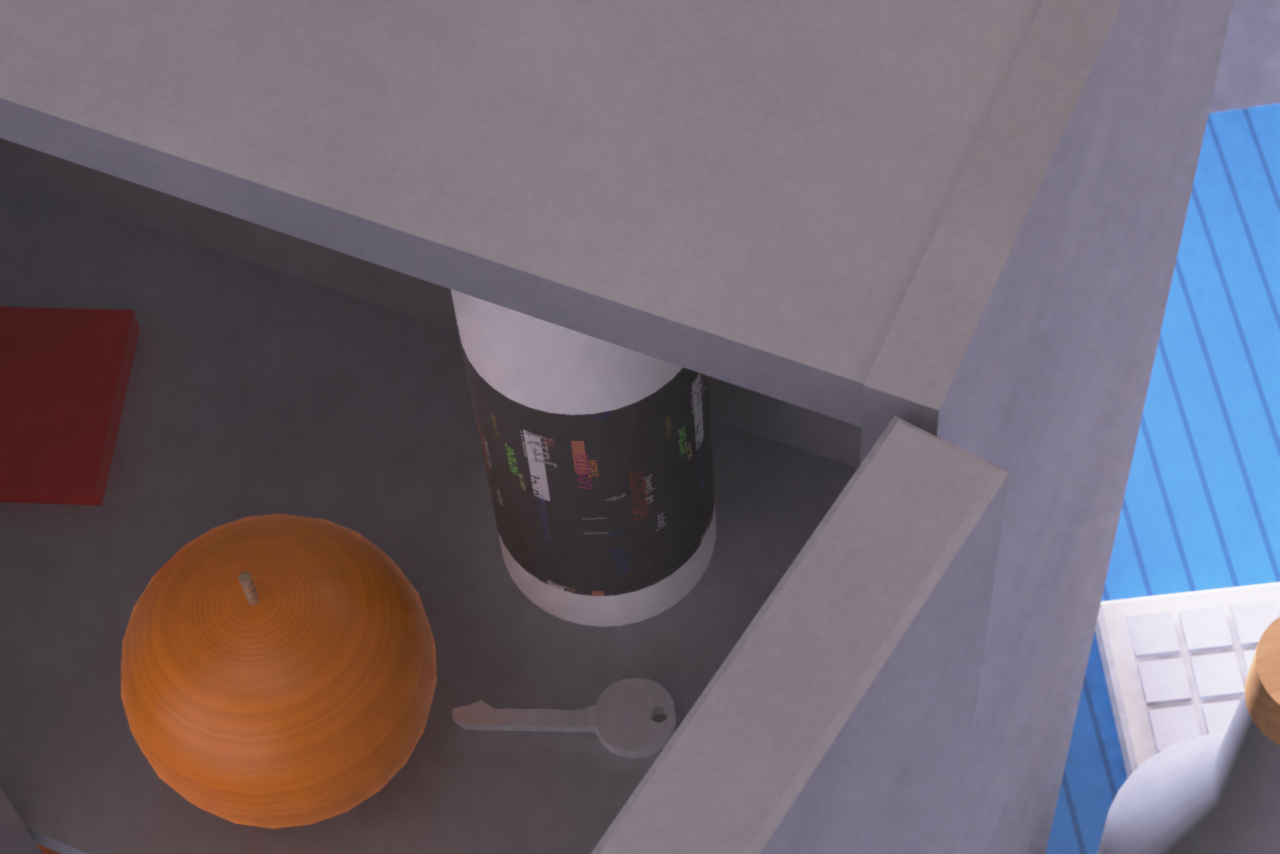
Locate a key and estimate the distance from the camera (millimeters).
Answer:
(607, 718), 566 millimeters

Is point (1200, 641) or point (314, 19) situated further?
point (1200, 641)

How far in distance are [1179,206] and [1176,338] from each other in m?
0.535

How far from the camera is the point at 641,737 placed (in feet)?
1.846

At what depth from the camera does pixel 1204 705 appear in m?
0.874

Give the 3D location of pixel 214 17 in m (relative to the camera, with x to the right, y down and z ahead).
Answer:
(-0.052, -0.050, 0.301)

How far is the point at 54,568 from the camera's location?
599 mm

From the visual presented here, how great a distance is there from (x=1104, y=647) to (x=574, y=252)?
0.647m

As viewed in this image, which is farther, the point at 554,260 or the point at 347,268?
the point at 347,268

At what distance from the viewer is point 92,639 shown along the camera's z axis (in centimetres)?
58.8

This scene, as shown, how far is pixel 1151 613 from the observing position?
0.895m

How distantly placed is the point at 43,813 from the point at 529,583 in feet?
0.403

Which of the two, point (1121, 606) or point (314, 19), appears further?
point (1121, 606)

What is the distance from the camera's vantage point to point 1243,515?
36.80 inches

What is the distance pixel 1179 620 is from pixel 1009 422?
59.5cm

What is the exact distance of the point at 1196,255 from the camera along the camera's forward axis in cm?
100.1

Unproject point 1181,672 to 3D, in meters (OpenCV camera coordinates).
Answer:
(0.193, 0.088, 0.882)

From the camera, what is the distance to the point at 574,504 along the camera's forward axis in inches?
21.12
